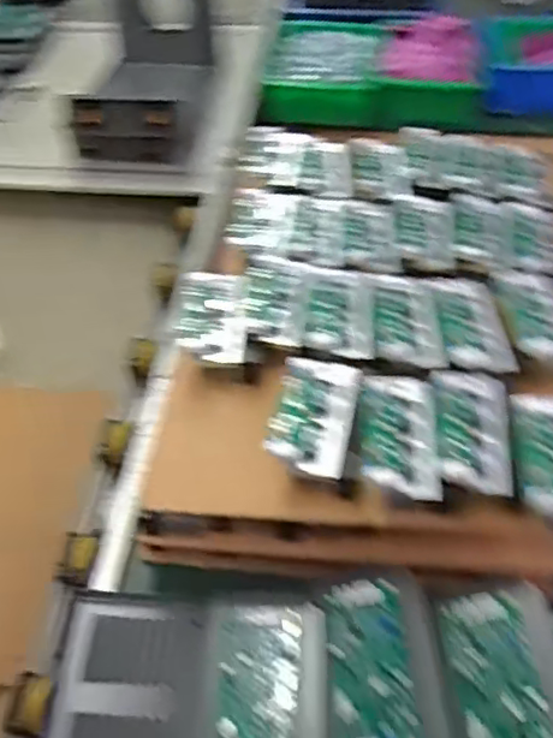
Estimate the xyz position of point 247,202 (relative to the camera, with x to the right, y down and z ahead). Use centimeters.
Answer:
(-3.5, -19.8, 89.1)

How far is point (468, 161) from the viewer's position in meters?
0.94

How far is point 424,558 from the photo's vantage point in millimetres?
649

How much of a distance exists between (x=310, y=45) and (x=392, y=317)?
30.68 inches

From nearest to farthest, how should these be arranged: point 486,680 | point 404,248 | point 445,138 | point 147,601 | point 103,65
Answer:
point 486,680 < point 147,601 < point 404,248 < point 445,138 < point 103,65

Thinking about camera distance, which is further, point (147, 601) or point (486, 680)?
point (147, 601)

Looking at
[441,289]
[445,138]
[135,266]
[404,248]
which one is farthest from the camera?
[135,266]

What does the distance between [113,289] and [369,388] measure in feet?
1.81

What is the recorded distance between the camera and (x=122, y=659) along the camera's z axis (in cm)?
62.5

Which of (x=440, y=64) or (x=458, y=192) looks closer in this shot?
(x=458, y=192)

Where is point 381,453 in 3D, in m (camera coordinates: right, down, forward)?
(0.087, 0.070, 0.607)

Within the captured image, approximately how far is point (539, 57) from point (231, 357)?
37.25 inches

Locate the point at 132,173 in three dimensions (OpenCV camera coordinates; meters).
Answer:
(-0.231, -0.314, 1.206)

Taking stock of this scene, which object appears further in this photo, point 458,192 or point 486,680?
point 458,192

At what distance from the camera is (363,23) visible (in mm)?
1359

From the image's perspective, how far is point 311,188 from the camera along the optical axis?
91.1 centimetres

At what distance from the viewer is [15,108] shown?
126.9cm

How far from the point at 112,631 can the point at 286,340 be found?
309mm

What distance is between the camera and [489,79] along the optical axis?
4.090ft

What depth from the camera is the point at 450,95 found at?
1238 mm

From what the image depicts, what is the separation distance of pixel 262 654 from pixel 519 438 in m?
0.28

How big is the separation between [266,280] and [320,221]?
147 mm

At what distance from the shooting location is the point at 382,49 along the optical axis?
1.28m
